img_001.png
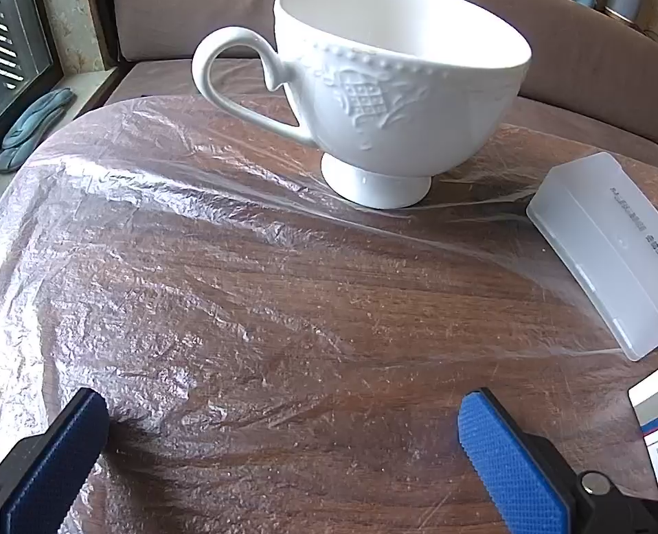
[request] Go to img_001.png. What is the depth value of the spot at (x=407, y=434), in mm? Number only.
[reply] 110
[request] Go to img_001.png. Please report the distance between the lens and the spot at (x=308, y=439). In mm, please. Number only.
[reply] 106
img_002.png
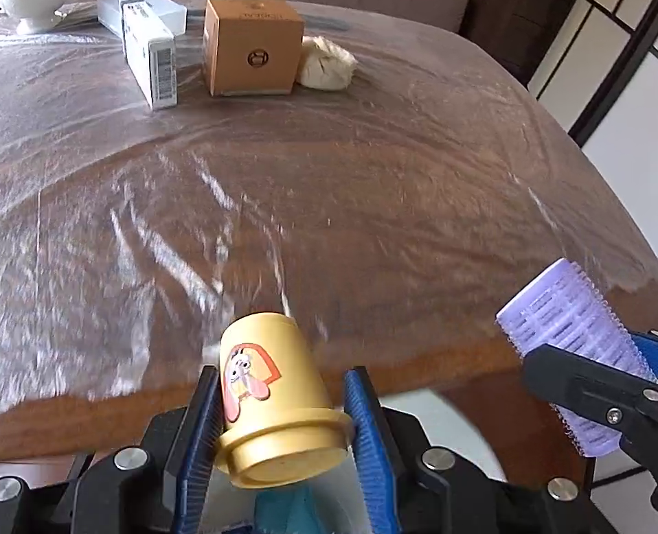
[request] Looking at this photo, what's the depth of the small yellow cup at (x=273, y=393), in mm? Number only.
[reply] 96
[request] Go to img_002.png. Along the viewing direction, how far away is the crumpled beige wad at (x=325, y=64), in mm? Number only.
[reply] 273
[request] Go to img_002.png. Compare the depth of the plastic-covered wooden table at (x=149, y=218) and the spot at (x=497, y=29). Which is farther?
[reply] spot at (x=497, y=29)
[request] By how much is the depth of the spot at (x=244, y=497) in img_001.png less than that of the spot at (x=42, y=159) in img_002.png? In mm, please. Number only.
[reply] 91
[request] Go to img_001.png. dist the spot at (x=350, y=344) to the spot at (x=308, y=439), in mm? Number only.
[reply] 32
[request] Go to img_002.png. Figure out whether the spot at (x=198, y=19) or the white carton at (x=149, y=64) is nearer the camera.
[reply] white carton at (x=149, y=64)
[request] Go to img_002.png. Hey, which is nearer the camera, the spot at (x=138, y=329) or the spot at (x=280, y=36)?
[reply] spot at (x=138, y=329)
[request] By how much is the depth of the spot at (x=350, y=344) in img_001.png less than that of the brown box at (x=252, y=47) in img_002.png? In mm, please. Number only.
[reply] 111
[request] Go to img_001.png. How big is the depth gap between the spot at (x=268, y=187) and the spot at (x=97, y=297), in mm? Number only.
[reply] 37
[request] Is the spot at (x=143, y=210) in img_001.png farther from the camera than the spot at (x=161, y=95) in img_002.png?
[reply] No
